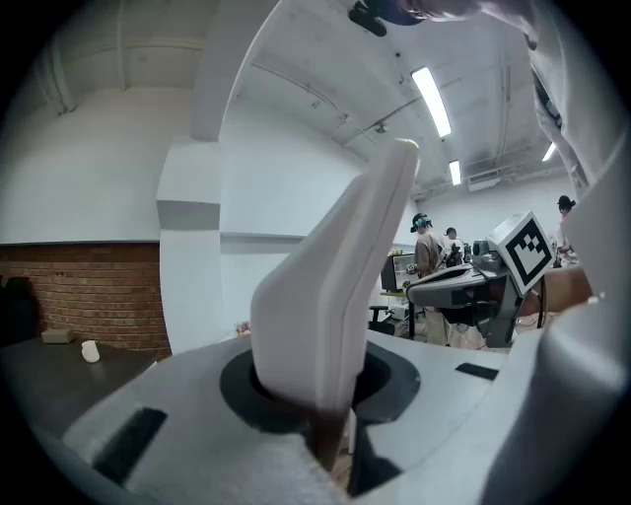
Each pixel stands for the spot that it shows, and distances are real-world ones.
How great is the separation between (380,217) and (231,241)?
1.340 m

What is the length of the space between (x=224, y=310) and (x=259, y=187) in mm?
1032

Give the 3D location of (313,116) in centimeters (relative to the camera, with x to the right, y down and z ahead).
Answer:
(-3.8, -186.7, 167.6)

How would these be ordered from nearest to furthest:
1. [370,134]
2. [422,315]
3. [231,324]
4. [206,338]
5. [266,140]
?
[206,338] < [231,324] < [266,140] < [370,134] < [422,315]

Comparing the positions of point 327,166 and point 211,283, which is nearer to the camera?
point 211,283

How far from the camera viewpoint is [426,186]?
3656 mm

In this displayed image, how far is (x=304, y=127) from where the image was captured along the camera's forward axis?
1.730 m

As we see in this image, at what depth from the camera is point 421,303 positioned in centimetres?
14.8

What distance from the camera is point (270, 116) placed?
4.616 feet

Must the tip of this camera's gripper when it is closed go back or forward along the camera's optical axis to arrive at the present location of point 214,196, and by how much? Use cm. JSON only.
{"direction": "forward", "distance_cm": 71.5}

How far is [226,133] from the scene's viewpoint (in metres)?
1.067

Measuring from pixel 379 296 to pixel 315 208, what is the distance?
6.139 feet

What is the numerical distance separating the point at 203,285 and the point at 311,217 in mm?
1136

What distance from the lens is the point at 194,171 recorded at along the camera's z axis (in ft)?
2.465

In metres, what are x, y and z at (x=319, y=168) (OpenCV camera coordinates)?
(0.053, -1.047, 1.764)

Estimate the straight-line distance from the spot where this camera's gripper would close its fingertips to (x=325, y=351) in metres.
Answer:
0.060

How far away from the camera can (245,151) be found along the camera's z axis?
1.171 metres

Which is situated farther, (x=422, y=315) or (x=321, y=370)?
(x=422, y=315)

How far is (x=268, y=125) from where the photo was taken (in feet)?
4.506

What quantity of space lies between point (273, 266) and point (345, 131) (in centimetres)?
224.1

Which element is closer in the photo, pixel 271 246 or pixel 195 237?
pixel 195 237

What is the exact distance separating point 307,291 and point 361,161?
3113 millimetres

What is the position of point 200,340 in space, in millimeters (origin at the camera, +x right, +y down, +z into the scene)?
(-757, 599, 744)

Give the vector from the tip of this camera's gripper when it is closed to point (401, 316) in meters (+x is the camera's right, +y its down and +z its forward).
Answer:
(1.547, 1.147, 2.240)

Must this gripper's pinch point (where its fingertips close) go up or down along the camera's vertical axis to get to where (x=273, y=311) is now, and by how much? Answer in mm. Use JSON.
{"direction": "up", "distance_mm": 29}

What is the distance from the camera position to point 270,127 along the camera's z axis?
1388 millimetres

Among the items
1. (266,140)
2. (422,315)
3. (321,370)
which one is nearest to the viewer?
(321,370)
